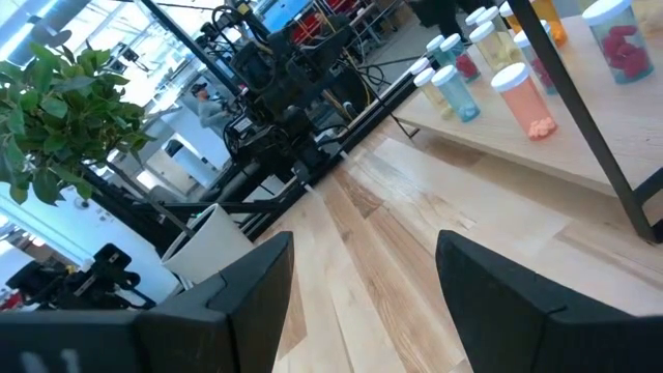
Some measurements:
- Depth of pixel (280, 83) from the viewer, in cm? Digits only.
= 63.0
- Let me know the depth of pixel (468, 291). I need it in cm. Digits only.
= 8.3
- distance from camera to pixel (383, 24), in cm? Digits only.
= 416.3
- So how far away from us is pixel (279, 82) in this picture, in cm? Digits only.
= 62.9
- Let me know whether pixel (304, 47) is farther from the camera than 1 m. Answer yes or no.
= No
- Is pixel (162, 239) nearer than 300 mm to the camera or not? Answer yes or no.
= No
